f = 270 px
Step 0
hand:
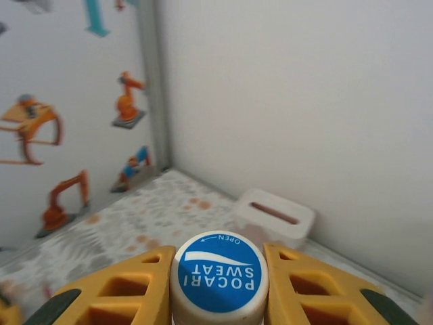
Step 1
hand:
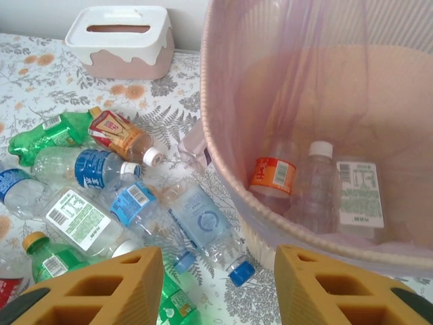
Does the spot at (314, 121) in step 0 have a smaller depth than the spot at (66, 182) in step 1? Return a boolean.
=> False
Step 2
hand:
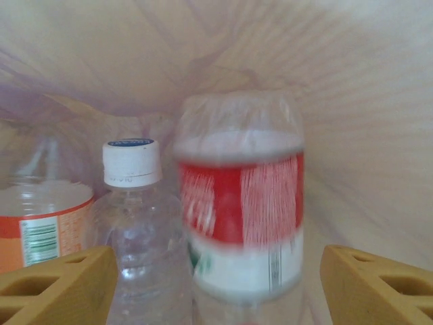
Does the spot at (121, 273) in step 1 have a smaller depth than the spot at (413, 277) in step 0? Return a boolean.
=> True
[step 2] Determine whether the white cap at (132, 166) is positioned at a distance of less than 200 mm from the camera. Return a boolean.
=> True
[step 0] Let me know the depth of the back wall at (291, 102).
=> 626 mm.
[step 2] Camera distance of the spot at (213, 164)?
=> 112 mm.
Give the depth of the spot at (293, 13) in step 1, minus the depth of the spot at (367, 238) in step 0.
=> -396 mm.
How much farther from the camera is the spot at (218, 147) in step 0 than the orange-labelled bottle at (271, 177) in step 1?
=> 503 mm.
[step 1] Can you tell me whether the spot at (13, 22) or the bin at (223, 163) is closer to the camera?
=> The bin at (223, 163).
